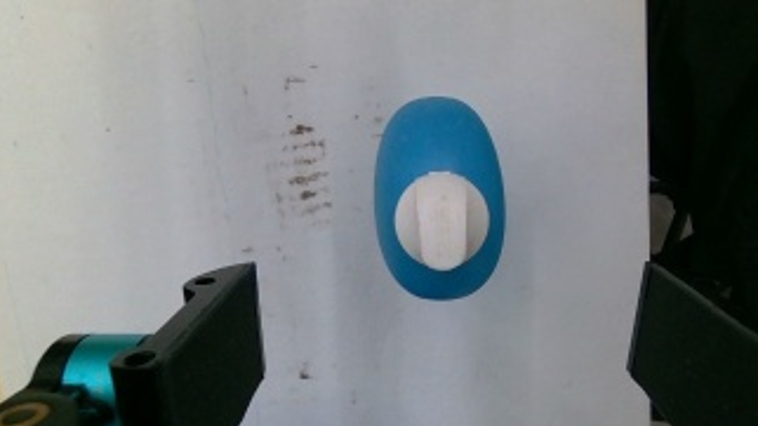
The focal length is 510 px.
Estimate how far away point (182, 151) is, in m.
0.368
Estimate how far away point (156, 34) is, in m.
0.355
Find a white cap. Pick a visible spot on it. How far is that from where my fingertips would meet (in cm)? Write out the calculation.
Where the fingertips would meet: at (446, 316), depth ≈ 11.4 cm
White cap: at (441, 213), depth ≈ 17.1 cm
Ahead = object depth − fingertip depth = 17.1 − 11.4 = 5.7 cm
Right of the fingertips ≈ 0.3 cm
Down from the fingertips ≈ -3.1 cm
Straight-line distance = √(ahead² + right² + down²) = √(5.7² + 0.3² + (-3.1)²) = 6.5 cm
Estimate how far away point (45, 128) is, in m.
0.370
